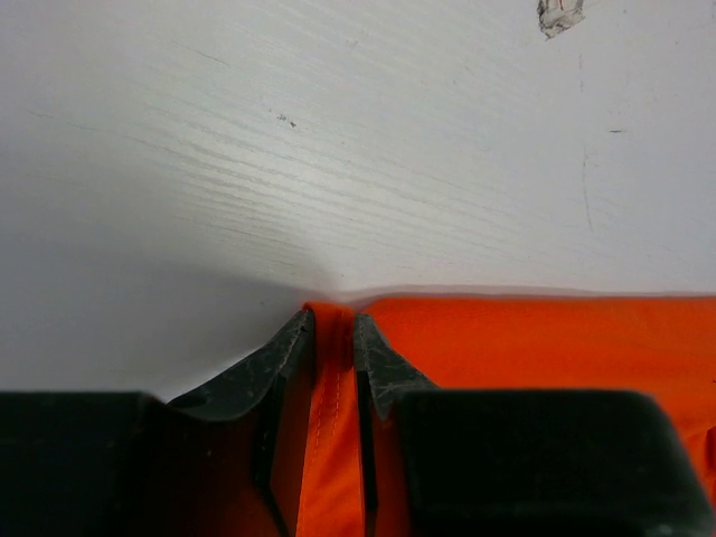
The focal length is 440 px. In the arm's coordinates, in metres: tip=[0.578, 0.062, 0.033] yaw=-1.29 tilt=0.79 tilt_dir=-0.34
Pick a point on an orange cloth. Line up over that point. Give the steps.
Orange cloth: at (650, 346)
Where the gripper would land: (326, 317)
Error right in the image ≈ 0.212 m
Error up in the image ≈ -0.056 m
Image right, in the arm's axes = (cos(yaw), sin(yaw)) = (cos(-1.29), sin(-1.29)) = (0.277, -0.961)
Image up, in the arm's axes = (-sin(yaw), cos(yaw)) = (0.961, 0.277)
Move = error right * image right + error up * image up = 0.212 * (0.277, -0.961) + (-0.056) * (0.961, 0.277) = (0.005, -0.219) m
Goal = tip + move = (0.578, 0.062) + (0.005, -0.219) = (0.583, -0.157) m
Length of the move = sqrt(0.005^2 + (-0.219)^2) = 0.219 m
Already lined up (within 0.02 m)? 0.219 >= 0.02, so no
